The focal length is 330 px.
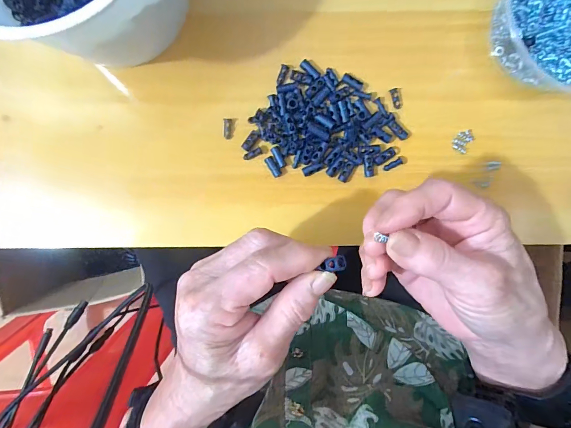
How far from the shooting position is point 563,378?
0.686ft

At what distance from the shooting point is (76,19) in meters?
0.161

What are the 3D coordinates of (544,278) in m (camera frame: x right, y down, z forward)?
(0.421, 0.106, 0.541)

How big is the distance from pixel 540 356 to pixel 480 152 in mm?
163

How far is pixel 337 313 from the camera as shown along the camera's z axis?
0.356 meters

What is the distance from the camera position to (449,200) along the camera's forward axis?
180 millimetres

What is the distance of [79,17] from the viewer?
0.162 metres

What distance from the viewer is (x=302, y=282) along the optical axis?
0.600ft

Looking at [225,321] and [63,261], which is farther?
[63,261]

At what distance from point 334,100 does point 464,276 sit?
17.3cm

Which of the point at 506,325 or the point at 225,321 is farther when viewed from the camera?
the point at 506,325

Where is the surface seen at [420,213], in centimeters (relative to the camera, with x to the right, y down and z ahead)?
(7.2, 0.0, 17.6)

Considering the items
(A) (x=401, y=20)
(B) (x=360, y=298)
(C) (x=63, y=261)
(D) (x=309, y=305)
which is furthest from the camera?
(C) (x=63, y=261)

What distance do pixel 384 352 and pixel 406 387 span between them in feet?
0.112

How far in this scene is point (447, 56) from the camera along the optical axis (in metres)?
0.292

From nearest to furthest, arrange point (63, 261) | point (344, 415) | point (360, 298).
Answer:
1. point (344, 415)
2. point (360, 298)
3. point (63, 261)

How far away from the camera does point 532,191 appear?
0.288 metres

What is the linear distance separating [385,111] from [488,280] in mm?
163

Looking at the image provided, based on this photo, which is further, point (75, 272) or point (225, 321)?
point (75, 272)

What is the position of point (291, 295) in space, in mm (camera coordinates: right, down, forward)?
(3, 45, 182)

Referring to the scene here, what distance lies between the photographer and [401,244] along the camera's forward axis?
0.174 meters

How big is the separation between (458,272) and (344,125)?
15.3cm

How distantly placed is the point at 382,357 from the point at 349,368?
3.5 cm
